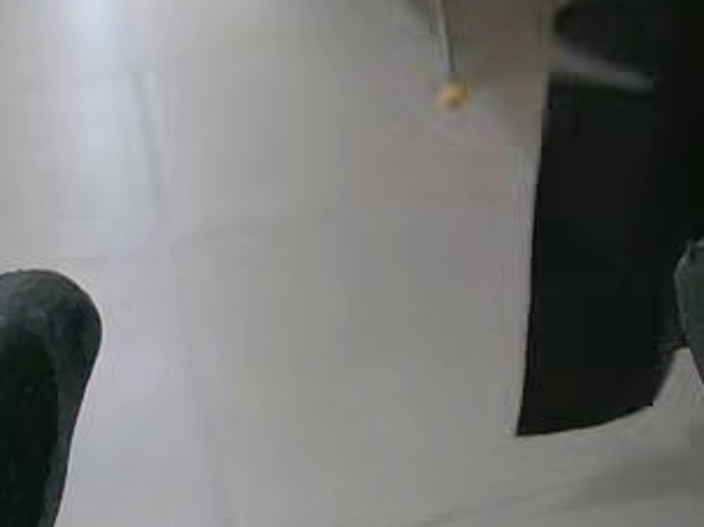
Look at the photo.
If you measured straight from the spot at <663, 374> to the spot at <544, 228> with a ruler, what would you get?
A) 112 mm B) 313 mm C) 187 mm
C)
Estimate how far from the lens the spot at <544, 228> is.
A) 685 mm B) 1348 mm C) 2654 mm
A)
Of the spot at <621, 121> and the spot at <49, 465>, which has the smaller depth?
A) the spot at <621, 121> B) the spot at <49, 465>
B)
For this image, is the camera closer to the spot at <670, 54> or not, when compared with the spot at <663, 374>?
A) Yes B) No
A)
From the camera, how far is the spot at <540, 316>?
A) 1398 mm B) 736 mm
B)
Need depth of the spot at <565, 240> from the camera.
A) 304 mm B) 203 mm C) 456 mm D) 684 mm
D)
